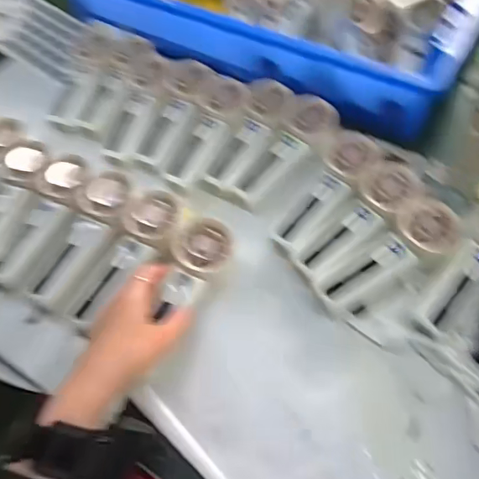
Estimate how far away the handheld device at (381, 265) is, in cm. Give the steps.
Opposite edges: (333, 315), (448, 206)
Real span ≈ 15.4 cm
Span in the image = √((448 - 333)² + (315 - 206)²) = 158 px
Focal length ≈ 490 px
Distance = focal length × real span / span in the image = 490 × 15.4 / 158 = 47.8 cm
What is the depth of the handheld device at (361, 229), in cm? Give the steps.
Opposite edges: (406, 161), (307, 282)
Real span ≈ 16.0 cm
Span in the image = √((406 - 307)² + (282 - 161)²) = 156 px
Distance = focal length × real span / span in the image = 490 × 16.0 / 156 = 50.3 cm
